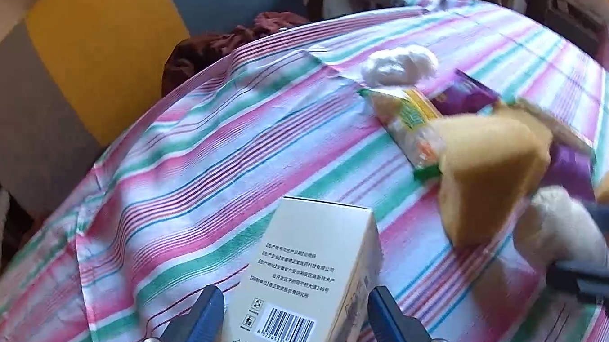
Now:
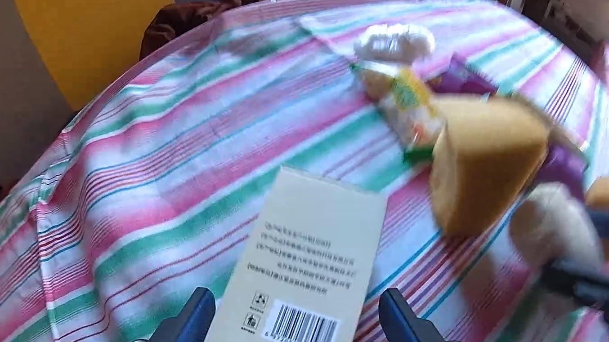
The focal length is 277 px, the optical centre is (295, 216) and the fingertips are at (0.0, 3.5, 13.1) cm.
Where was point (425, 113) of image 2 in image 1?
[431, 131]
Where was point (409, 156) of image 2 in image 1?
[419, 174]
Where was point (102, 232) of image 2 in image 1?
[141, 261]
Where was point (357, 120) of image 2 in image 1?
[370, 144]
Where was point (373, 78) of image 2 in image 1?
[381, 102]
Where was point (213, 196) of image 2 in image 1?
[243, 224]
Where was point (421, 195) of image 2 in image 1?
[431, 210]
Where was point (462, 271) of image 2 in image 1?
[473, 279]
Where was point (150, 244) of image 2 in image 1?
[187, 270]
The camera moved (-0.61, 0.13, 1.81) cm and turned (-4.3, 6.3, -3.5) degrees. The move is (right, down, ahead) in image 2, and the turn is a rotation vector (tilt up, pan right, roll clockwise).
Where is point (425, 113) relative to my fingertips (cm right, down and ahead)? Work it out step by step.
Same point in image 1: (431, 131)
Lens distortion: significant, but it mostly cancels in the depth
With the camera's turn undone = (431, 131) rotated by (4.3, -6.3, 3.5) degrees = (403, 120)
Shift in x = 403 - 425 = -22 px
Pixels from centre = 403 - 295 = 108 px
Depth = (focal length * move right - pixels from centre * move ahead) / shift = (277 * (-0.61) - 108 * 1.81) / (-22) = (-168.97 - 195.48) / (-22) = -364.45 / (-22) = 16.6 cm
Right of the camera: about 8.9 cm
Down from the camera: about -7.0 cm
Offset = (right, down, depth) - fingertips = (8.9, -7.0, 16.6) - (0.0, 3.5, 13.1) = (8.9, -10.5, 3.5) cm
Between the fingers? no
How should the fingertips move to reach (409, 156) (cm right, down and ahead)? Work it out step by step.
Same point in image 1: (419, 174)
Lens distortion: too large to triangulate
Depth: about 17.7 cm
Right of the camera: about 7.9 cm
Down from the camera: about -4.1 cm
Offset = (right, down, depth) - fingertips = (7.9, -4.1, 17.7) - (0.0, 3.5, 13.1) = (7.9, -7.6, 4.6) cm
Between the fingers? no
